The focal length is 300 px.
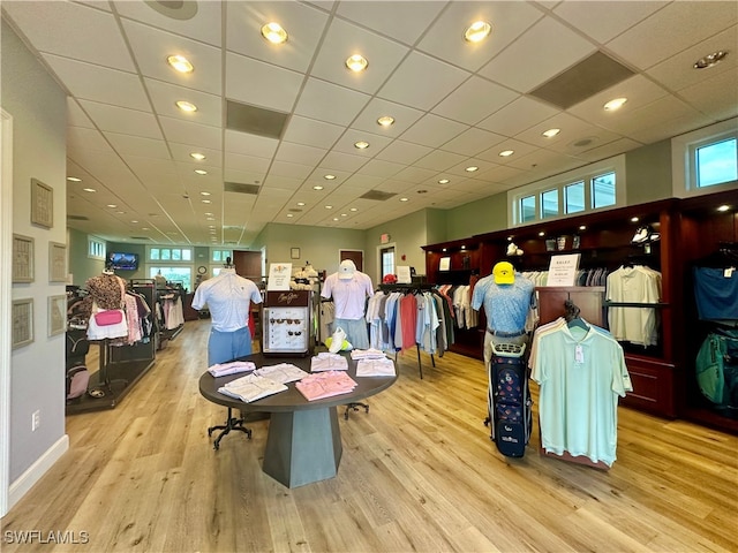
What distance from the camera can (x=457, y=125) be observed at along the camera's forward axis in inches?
127

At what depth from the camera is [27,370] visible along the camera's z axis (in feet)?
6.67

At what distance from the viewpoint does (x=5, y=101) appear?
185 centimetres

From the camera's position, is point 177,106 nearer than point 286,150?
Yes

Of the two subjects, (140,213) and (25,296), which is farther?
(140,213)

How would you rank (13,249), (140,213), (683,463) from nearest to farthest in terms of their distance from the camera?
(13,249) < (683,463) < (140,213)

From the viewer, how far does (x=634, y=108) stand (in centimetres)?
293

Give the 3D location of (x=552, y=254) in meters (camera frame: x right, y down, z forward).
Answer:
(2.79, -0.34, 4.54)

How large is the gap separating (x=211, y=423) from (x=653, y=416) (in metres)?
4.51

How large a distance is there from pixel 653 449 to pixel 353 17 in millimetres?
3950

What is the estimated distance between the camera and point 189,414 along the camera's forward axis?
3.23m

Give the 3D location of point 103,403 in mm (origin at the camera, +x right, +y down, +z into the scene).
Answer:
(-2935, 1407, 3309)

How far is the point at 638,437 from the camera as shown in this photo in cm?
267

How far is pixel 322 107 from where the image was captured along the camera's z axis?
9.43ft

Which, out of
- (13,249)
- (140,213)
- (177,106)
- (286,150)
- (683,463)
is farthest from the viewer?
(140,213)

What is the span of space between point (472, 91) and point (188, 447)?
3946 millimetres

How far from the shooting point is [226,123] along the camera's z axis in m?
3.17

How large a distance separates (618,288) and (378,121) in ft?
11.0

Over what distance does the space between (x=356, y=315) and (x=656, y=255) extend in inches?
138

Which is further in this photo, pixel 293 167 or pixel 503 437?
pixel 293 167

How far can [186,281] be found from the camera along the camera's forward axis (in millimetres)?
15023

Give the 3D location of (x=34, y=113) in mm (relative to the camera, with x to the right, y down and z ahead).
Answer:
(-2395, -1167, 2143)

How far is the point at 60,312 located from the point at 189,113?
2107 millimetres
